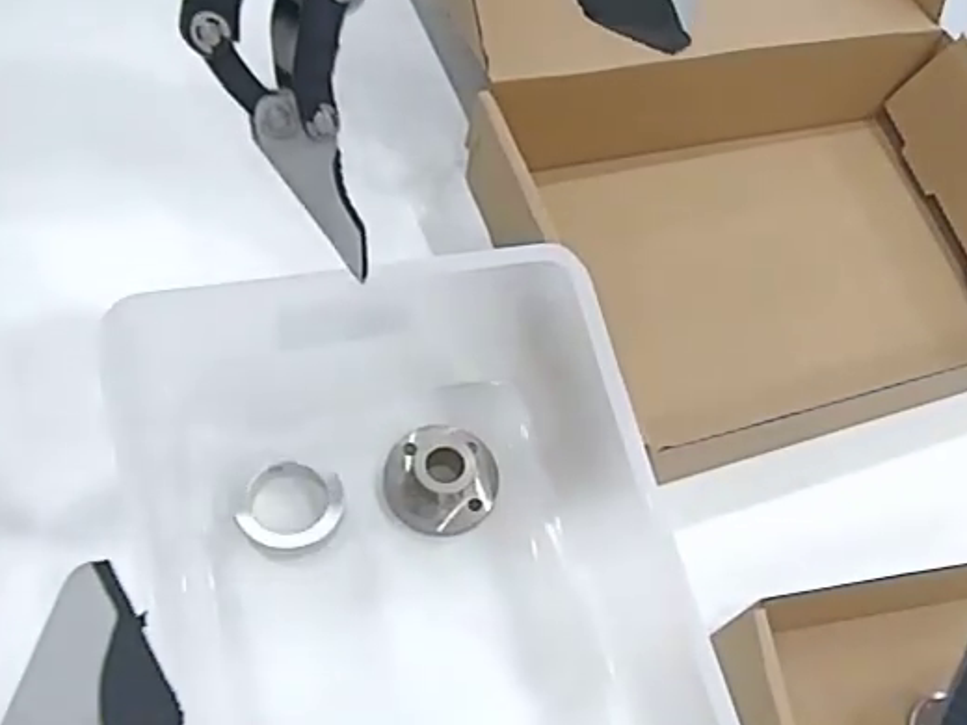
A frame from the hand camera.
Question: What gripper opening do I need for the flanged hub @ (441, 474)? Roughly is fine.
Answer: 5 cm

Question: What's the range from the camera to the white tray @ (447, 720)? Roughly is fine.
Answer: 40 cm

